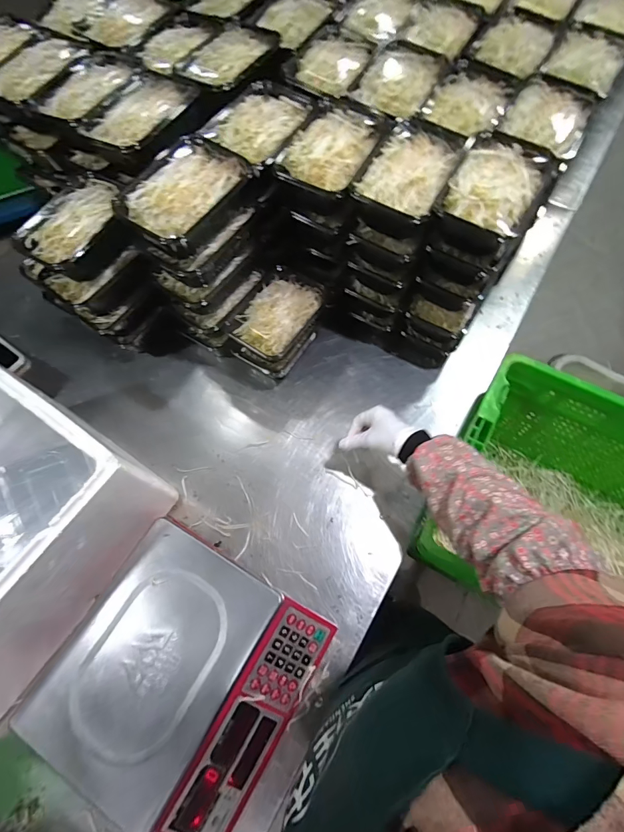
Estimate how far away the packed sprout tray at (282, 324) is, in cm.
71.1
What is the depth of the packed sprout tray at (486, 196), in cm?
54.8
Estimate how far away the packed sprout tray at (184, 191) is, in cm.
56.1
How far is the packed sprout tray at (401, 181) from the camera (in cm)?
58.1
